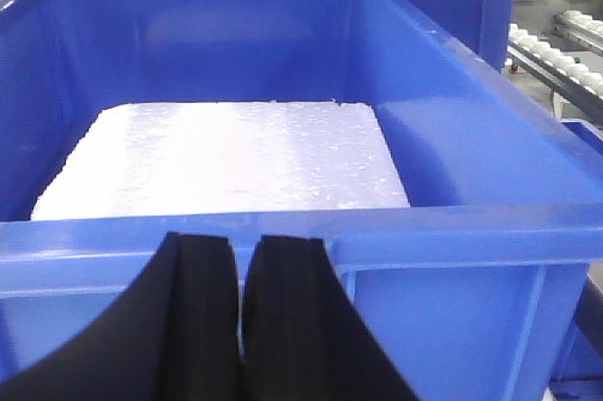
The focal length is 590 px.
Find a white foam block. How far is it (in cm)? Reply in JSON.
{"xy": [151, 159], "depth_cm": 44.7}
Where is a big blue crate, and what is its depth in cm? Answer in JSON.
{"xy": [466, 279], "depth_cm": 21.7}
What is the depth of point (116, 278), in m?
0.189
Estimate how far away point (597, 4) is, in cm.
127.8
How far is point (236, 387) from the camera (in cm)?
8.1
